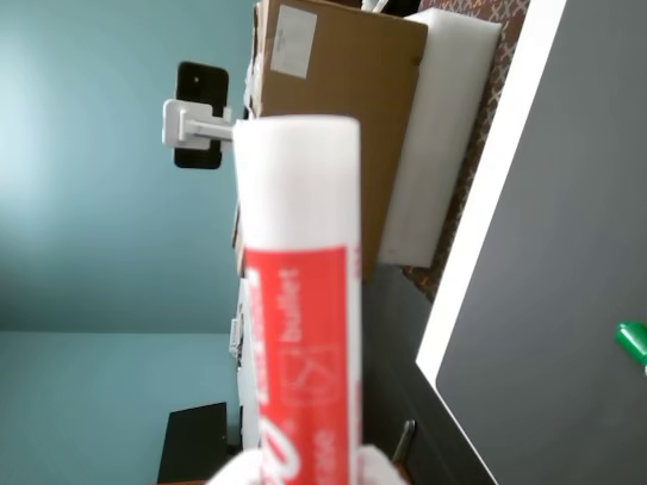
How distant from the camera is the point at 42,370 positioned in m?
2.601

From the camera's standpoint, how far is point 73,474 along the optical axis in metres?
2.025

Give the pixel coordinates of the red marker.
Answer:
(297, 319)

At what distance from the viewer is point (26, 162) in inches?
96.47

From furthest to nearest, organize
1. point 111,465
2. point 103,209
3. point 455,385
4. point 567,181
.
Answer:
point 103,209
point 111,465
point 455,385
point 567,181

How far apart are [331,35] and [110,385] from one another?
8.683 feet

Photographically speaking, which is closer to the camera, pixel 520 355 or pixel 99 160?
pixel 520 355

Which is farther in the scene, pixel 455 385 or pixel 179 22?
pixel 179 22

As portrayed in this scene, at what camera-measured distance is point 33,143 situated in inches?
95.28

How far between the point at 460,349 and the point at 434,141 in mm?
411

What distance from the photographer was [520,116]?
15.27 inches

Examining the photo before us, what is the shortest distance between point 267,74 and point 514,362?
52.2 centimetres

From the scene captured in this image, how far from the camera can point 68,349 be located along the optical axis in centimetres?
279.6

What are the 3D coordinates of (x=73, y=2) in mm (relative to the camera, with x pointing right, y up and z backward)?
(-1330, 1274, -2214)

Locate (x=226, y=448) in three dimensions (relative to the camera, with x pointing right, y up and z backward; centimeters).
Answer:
(-46.5, -99.4, -197.6)

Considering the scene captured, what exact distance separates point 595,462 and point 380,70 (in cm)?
57.4

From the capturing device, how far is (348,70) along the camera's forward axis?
65.1 centimetres

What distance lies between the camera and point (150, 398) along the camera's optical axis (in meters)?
2.515
